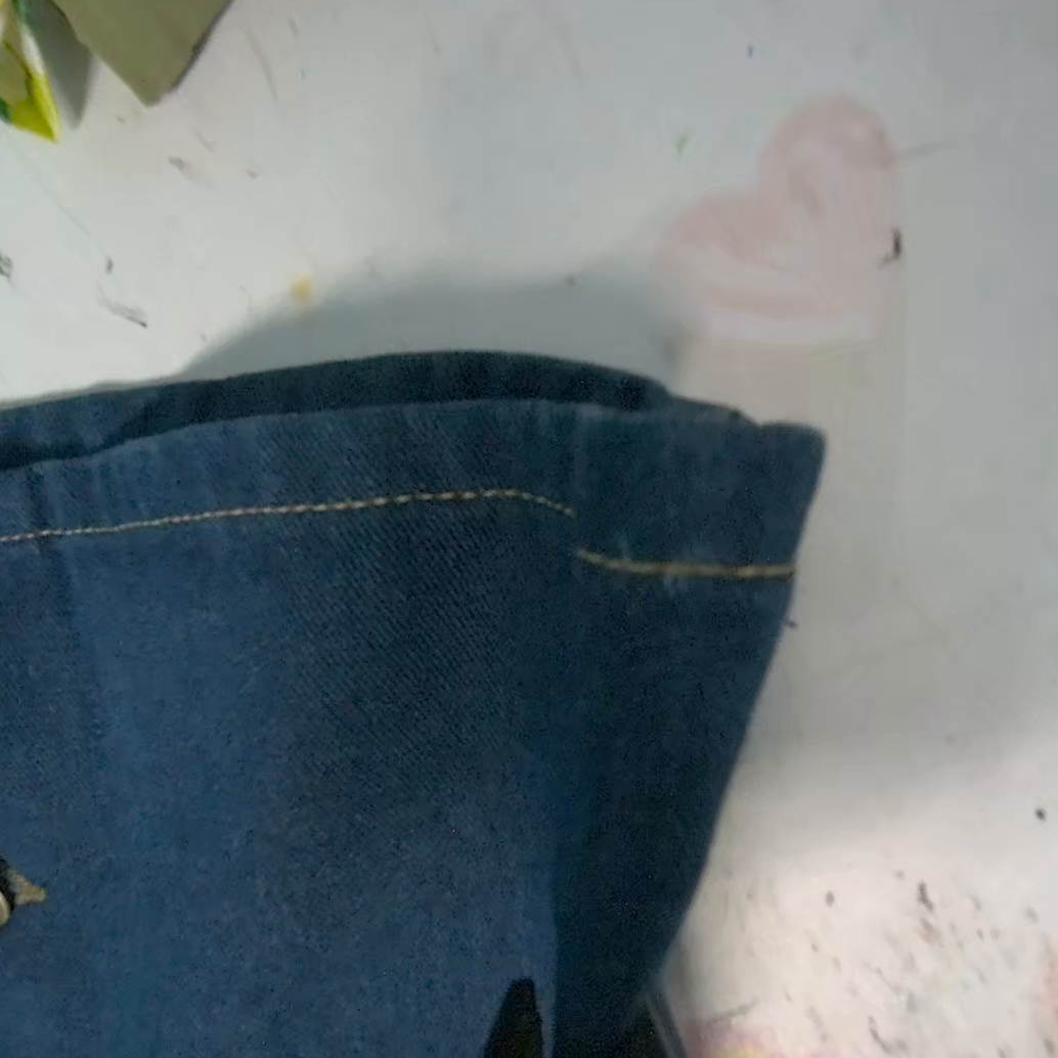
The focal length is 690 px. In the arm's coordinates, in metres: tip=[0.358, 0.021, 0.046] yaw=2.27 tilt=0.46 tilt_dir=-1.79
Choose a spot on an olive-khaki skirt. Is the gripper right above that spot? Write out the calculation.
Olive-khaki skirt: at (145, 25)
Where the gripper would land: (556, 1001)
Offset right in the image ≈ -0.080 m
Offset up in the image ≈ 0.142 m
Image right, in the arm's axes = (cos(yaw), sin(yaw)) = (cos(2.27), sin(2.27)) = (-0.644, 0.765)
Image up, in the arm's axes = (-sin(yaw), cos(yaw)) = (-0.765, -0.644)
Move = offset right · image right + offset up · image up = -0.080 · (-0.644, 0.765) + 0.142 · (-0.765, -0.644) = (-0.057, -0.153) m
Goal = tip + move = (0.358, 0.021) + (-0.057, -0.153) = (0.301, -0.132) m
Length of the move = √((-0.057)² + (-0.153)²) = 0.163 m
Lined up (within 0.02 m)? 0.163 ≥ 0.02, so no
